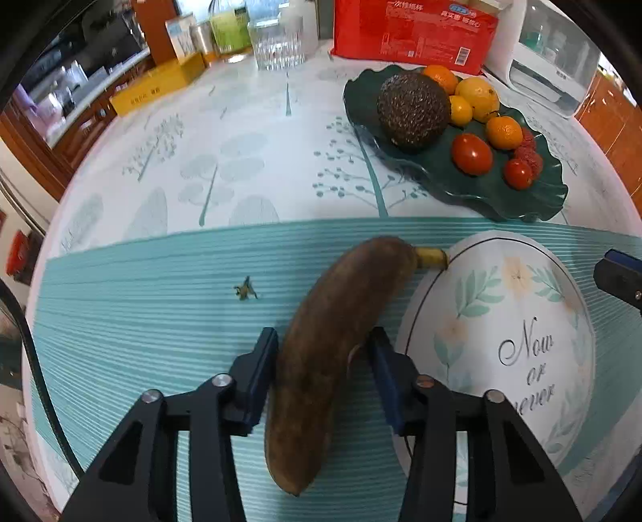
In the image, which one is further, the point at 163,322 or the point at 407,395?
the point at 163,322

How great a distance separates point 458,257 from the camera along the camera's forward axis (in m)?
0.142

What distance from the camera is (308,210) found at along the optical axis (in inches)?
6.34

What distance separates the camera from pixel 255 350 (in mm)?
99

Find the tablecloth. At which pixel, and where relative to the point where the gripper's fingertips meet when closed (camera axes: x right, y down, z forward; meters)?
[141, 321], offset (-0.124, 0.000, 0.006)

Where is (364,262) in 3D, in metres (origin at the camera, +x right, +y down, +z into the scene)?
(0.021, -0.005, 0.111)

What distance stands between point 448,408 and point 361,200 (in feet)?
0.449

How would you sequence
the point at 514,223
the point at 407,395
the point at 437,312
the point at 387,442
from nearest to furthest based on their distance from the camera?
the point at 407,395 → the point at 387,442 → the point at 437,312 → the point at 514,223

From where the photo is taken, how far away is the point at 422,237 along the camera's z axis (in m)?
0.149

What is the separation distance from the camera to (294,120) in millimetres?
206

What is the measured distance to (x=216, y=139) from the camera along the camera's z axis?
0.667ft

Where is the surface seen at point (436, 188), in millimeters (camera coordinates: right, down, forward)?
(89, -63, 165)

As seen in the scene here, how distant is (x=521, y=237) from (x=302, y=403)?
194mm

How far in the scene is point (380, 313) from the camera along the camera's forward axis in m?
0.111

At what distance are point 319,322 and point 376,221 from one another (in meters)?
0.086

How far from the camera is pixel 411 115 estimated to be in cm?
13.9

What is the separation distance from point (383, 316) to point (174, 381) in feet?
0.431
